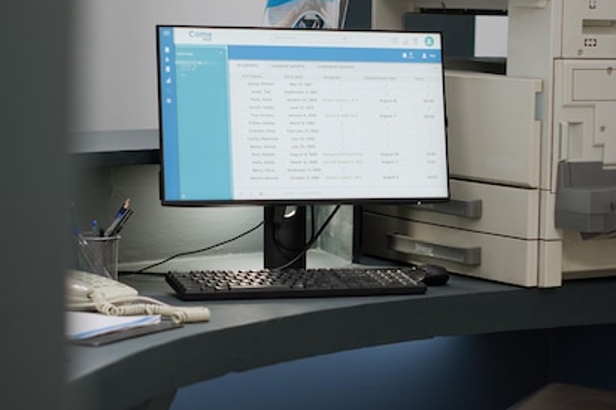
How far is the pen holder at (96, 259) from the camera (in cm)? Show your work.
Edge pixels: (114, 236), (114, 279)
True size parallel to the image plane ≈ 7.0 cm
Apparent size = 279 - 236 = 43 px
Focal length ≈ 1300 px
Distance from the camera = focal length * true size / apparent size = 1300 * 7.0 / 43 = 211.6 cm
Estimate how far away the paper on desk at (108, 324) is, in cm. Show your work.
Edge pixels: (66, 322), (160, 322)
True size parallel to the image plane ≈ 12.9 cm
Apparent size = 160 - 66 = 94 px
Distance from the camera = focal length * true size / apparent size = 1300 * 12.9 / 94 = 178.4 cm
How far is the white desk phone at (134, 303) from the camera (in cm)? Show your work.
Edge pixels: (65, 289), (210, 310)
True size parallel to the image plane ≈ 21.2 cm
Apparent size = sqrt((210 - 65)^2 + (310 - 289)^2) = 147 px
Distance from the camera = focal length * true size / apparent size = 1300 * 21.2 / 147 = 187.5 cm
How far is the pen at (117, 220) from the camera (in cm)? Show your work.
Edge pixels: (130, 198), (105, 237)
True size parallel to the image plane ≈ 7.4 cm
Apparent size = sqrt((130 - 105)^2 + (237 - 198)^2) = 46 px
Distance from the camera = focal length * true size / apparent size = 1300 * 7.4 / 46 = 209.1 cm
